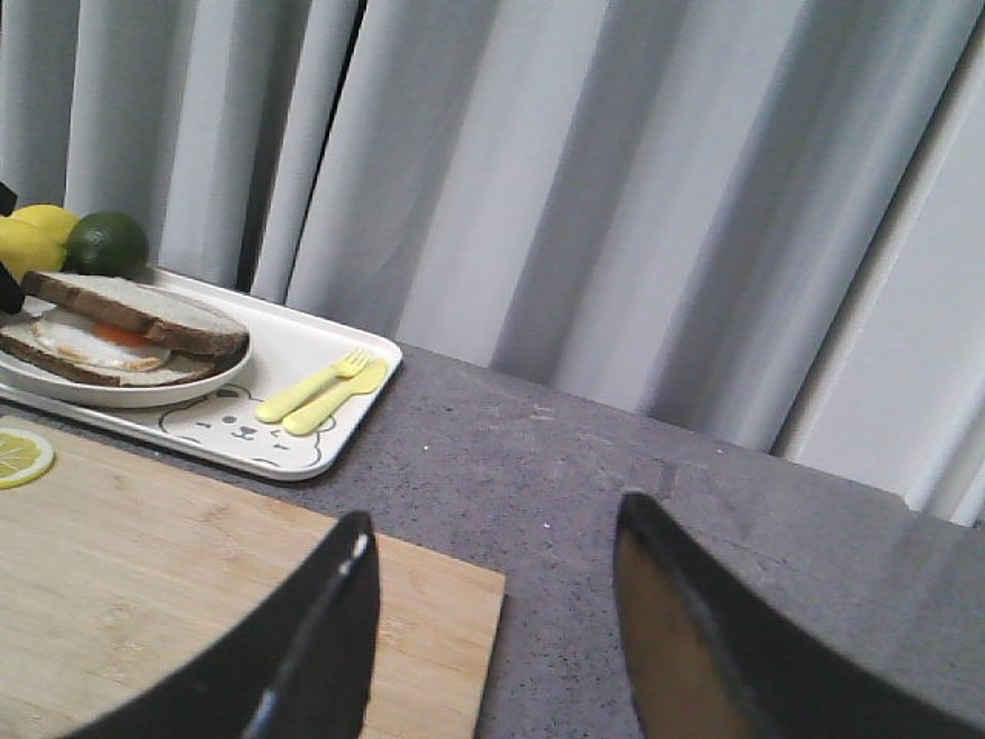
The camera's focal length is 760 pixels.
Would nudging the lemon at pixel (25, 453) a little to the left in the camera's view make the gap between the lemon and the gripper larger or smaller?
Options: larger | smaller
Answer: larger
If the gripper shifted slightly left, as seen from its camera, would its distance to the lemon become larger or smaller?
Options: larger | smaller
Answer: smaller
